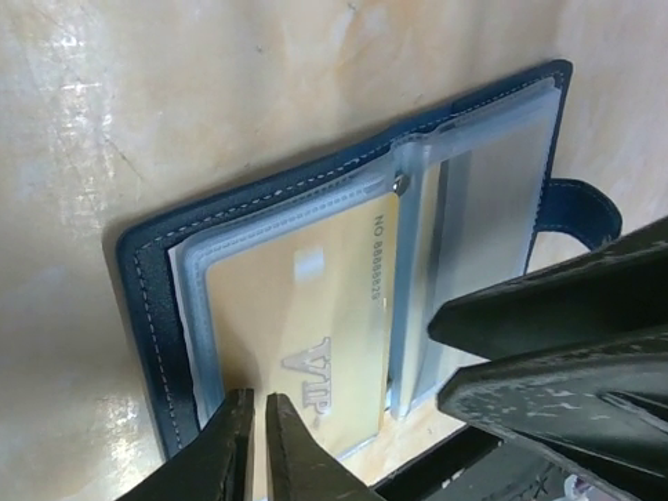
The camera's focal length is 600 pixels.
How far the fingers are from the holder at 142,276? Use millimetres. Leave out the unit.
47
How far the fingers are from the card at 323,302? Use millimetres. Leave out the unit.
33
